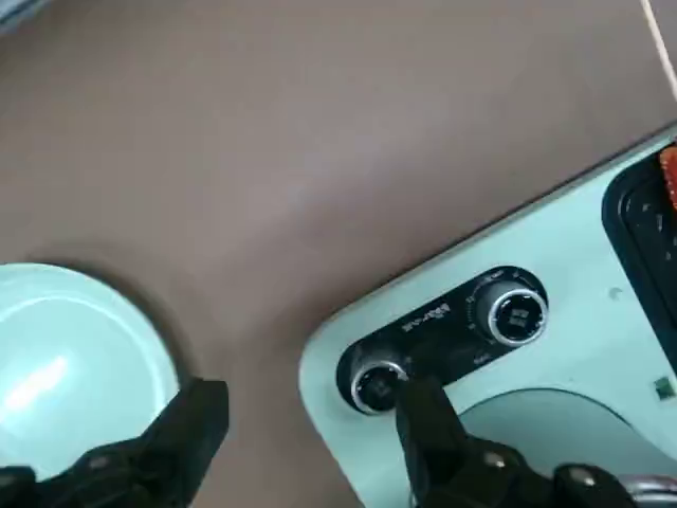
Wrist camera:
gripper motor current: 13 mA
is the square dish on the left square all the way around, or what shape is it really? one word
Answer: round
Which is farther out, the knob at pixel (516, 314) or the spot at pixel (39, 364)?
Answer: Farther: the spot at pixel (39, 364)
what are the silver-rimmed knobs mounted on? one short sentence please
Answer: they're on a black panel on the pale green appliance.
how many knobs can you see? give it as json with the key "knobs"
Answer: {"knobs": 2}
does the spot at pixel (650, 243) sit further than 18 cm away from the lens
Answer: Yes
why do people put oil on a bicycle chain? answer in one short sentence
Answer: oil cuts friction and wear and helps keep rust away.
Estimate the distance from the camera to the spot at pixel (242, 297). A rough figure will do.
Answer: Maybe 29 cm.
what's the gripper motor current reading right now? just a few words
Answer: 13 mA
